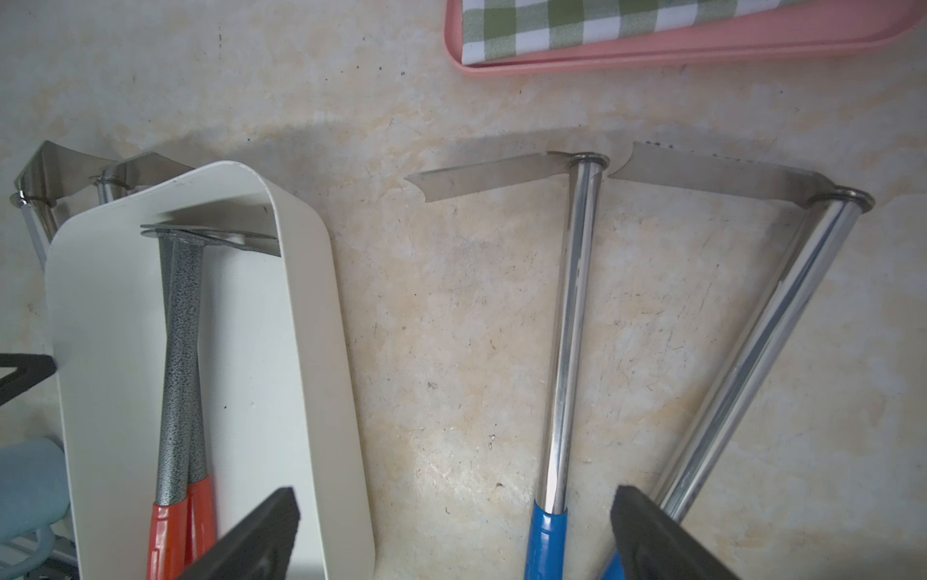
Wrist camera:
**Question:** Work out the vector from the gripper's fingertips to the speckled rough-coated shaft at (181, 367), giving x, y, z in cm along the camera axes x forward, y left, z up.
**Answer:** [20.4, 25.5, -0.5]

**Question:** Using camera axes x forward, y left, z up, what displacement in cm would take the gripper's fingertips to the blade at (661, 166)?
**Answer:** [13.7, -14.5, 14.2]

